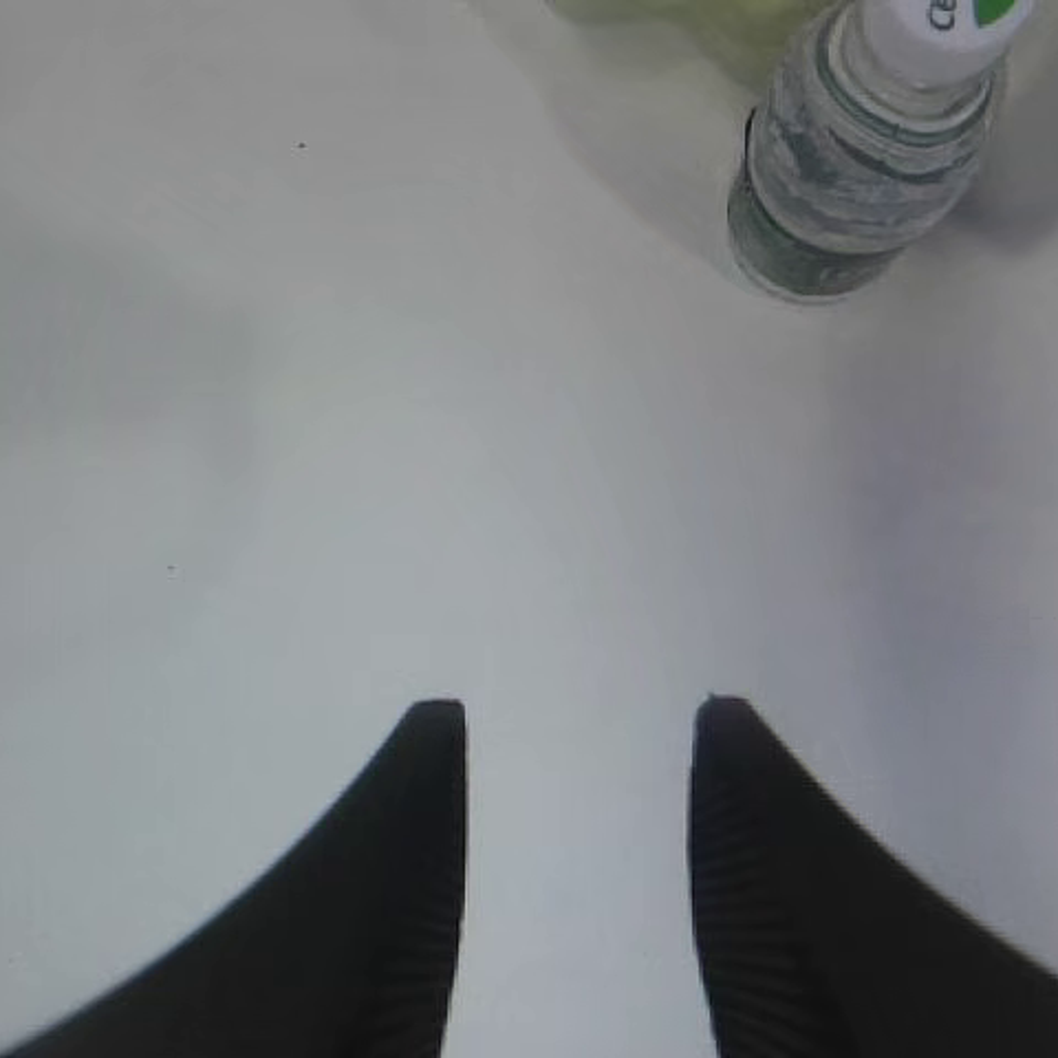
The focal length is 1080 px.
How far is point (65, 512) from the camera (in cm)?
40.8
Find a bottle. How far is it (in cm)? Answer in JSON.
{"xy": [871, 126], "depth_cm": 24.9}
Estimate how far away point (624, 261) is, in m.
0.392
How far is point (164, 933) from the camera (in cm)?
40.0
